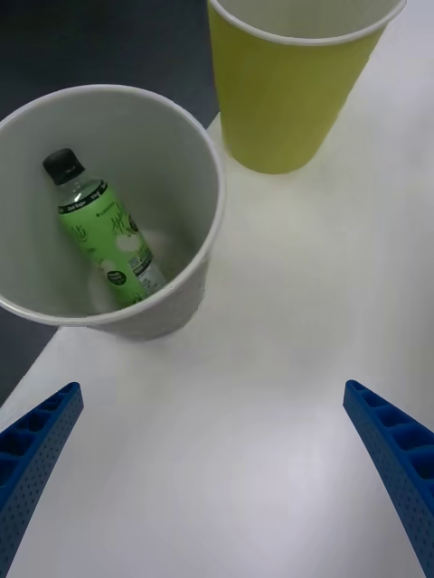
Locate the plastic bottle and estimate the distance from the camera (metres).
[107, 237], 0.35 m
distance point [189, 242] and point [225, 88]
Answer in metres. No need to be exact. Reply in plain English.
approx 0.19 m
